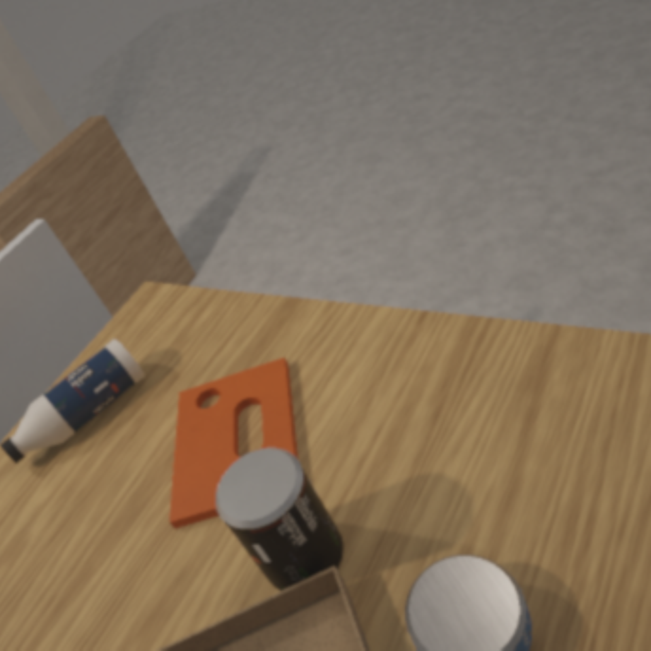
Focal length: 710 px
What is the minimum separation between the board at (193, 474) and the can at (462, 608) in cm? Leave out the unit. 16.1
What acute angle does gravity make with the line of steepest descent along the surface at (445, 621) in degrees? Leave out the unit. 90
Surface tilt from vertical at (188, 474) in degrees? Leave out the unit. 90
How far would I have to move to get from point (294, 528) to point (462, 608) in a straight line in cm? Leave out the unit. 13.2
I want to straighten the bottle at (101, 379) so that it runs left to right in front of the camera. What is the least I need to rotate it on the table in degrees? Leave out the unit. 42
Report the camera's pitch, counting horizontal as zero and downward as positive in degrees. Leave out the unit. 39
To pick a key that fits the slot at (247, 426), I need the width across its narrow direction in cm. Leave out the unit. 3.2
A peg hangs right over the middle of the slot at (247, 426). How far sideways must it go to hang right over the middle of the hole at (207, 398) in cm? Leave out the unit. 7.7
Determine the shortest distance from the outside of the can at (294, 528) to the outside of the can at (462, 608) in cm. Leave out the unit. 7.7
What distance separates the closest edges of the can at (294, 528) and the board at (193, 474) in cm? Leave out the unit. 3.1
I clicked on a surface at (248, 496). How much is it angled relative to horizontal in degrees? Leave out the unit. 0
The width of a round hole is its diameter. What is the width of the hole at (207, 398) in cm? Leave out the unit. 3.1
